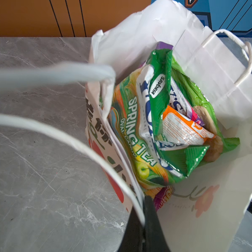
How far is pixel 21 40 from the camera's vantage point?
1.447ft

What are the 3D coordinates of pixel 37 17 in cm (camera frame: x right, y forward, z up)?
(-24.1, 42.2, 28.2)

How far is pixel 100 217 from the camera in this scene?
0.314 m

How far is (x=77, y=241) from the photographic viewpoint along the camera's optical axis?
0.300 m

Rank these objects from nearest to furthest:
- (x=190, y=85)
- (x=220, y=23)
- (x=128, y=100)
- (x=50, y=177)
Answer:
(x=128, y=100), (x=190, y=85), (x=50, y=177), (x=220, y=23)

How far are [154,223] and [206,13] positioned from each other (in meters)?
0.646

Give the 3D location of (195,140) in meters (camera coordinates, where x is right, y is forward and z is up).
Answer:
(0.085, 0.163, -0.017)

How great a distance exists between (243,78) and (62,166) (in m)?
0.367

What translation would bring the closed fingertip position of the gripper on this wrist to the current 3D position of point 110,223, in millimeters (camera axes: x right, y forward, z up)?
(-42, 218, -146)

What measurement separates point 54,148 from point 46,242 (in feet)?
0.565

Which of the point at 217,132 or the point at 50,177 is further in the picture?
the point at 50,177

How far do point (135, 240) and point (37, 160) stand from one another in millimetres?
344

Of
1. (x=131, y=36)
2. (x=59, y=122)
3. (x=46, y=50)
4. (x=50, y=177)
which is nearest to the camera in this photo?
(x=131, y=36)

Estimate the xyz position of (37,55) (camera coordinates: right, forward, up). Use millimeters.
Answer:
(-245, 430, 185)

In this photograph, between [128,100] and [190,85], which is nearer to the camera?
[128,100]

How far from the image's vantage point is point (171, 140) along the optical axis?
16.4cm

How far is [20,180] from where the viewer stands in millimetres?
328

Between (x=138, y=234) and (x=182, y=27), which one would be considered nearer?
(x=138, y=234)

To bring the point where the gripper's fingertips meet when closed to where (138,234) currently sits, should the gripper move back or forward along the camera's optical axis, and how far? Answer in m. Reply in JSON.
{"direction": "back", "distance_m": 0.030}

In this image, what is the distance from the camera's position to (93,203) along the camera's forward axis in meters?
0.322

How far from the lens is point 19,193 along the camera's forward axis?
32.0 centimetres

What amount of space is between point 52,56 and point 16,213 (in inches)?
14.58

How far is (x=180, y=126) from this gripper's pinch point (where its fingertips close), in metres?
0.102

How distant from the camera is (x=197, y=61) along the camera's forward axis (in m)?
0.184

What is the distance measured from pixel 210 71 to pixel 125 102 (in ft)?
0.435

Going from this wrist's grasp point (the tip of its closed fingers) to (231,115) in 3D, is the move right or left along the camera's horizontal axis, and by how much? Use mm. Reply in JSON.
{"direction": "right", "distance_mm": 134}

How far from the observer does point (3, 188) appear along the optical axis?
321 mm
